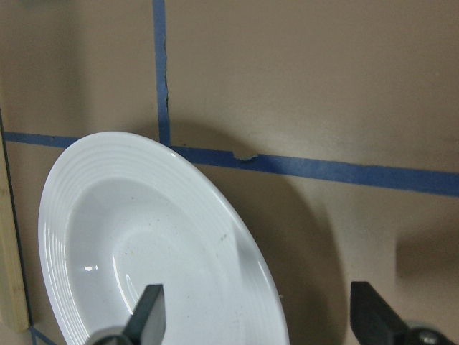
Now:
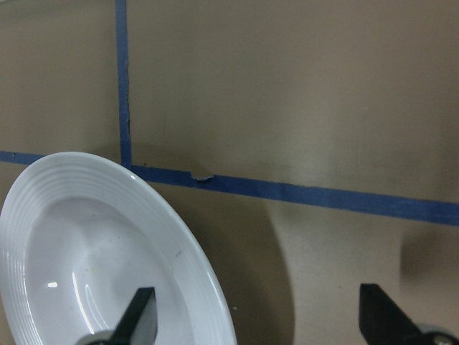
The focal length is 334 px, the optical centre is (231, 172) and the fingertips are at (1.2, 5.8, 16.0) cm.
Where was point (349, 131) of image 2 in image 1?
[416, 102]
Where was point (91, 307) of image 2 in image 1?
[131, 291]
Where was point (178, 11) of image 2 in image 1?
out of view
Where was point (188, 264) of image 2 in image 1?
[233, 248]
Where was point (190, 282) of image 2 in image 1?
[235, 267]
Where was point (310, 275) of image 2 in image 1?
[367, 263]
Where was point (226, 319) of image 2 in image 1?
[276, 306]
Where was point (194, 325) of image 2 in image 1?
[239, 312]
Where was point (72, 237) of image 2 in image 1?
[112, 220]
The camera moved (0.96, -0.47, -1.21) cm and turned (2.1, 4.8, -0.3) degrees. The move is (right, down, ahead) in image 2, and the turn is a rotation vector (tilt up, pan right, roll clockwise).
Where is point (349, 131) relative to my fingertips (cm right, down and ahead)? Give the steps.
In image 1: (416, 102)
Lens distortion: small
With the camera's turn undone = (416, 102) rotated by (-2.1, -4.8, 0.3) degrees = (380, 118)
Shift in x = 380 - 349 = 31 px
Pixels from centre = 380 - 231 = 149 px
Depth = (focal length × move right - pixels from centre × move ahead) / shift = (334 × 0.96 - 149 × (-1.21)) / 31 = (320.64 - (-180.29)) / 31 = 500.93 / 31 = 16.2 cm
Right of the camera = (x - centre x) × depth / focal length = (349 - 231) × 16.2 / 334 = 5.7 cm
Down from the camera = (y - centre y) × depth / focal length = (131 - 172) × 16.2 / 334 = -2.0 cm
Offset = (right, down, depth) - fingertips = (5.7, -2.0, 16.2) - (1.2, 5.8, 16.0) = (4.5, -7.8, 0.2) cm
Is that point where the fingertips would close? no
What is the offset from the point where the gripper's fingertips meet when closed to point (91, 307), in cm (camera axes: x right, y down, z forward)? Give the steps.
In image 1: (131, 291)
Lens distortion: small
With the camera's turn undone = (131, 291) rotated by (-2.1, -4.8, 0.3) degrees = (97, 308)
Shift in x = 97 - 91 = 6 px, too small to triangulate
Depth ≈ 26.4 cm
Right of the camera = (x - centre x) × depth / focal length = (91 - 231) × 26.4 / 334 = -11.1 cm
Down from the camera = (y - centre y) × depth / focal length = (307 - 172) × 26.4 / 334 = 10.7 cm
Offset = (right, down, depth) - fingertips = (-11.1, 10.7, 26.4) - (1.2, 5.8, 16.0) = (-12.3, 4.9, 10.4) cm
Is that point where the fingertips would close? no
